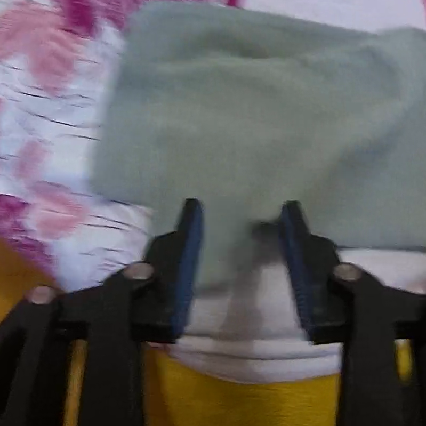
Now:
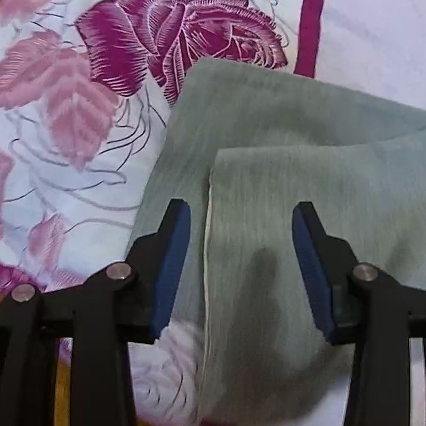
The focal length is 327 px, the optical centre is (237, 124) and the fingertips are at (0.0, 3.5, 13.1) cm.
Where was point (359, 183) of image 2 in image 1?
[286, 87]
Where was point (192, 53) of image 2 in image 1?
[137, 0]
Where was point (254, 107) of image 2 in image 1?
[188, 34]
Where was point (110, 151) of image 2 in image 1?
[79, 81]
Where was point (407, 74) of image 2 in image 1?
[337, 4]
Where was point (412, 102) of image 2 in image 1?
[337, 23]
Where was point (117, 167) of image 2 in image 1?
[85, 92]
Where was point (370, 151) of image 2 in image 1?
[295, 62]
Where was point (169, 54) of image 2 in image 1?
[119, 3]
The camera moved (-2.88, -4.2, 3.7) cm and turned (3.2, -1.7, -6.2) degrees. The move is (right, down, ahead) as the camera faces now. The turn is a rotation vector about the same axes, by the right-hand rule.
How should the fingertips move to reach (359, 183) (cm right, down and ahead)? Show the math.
Match in image 1: (286, 87)
Lens distortion: small
Corrected for the turn = (286, 87) rotated by (-3.2, 1.7, 6.2) degrees = (298, 111)
Shift in y = 111 - 183 = -72 px
Pixels from centre = 111 - 124 = -13 px
Depth = (focal length * move down - pixels from centre * move ahead) / shift = (327 * (-4.2) - (-13) * 3.7) / (-72) = (-1373.4 - (-48.1)) / (-72) = -1325.3 / (-72) = 18.4 cm
Right of the camera: about 7.2 cm
Down from the camera: about 3.5 cm
From the fingertips = (right, down, depth) - fingertips = (7.2, 3.5, 18.4) - (0.0, 3.5, 13.1) = (7.2, 0.0, 5.3) cm
Would the fingertips close on that exact spot? no
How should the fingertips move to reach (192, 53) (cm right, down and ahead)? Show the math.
Match in image 1: (137, 0)
Lens distortion: too large to triangulate
Depth: about 18.1 cm
Right of the camera = (x - centre x) * depth / focal length = (192 - 237) * 18.1 / 327 = -2.5 cm
Down from the camera = (y - centre y) * depth / focal length = (53 - 124) * 18.1 / 327 = -3.9 cm
From the fingertips = (right, down, depth) - fingertips = (-2.5, -3.9, 18.1) - (0.0, 3.5, 13.1) = (-2.5, -7.4, 5.0) cm
Would the fingertips close on that exact spot? no
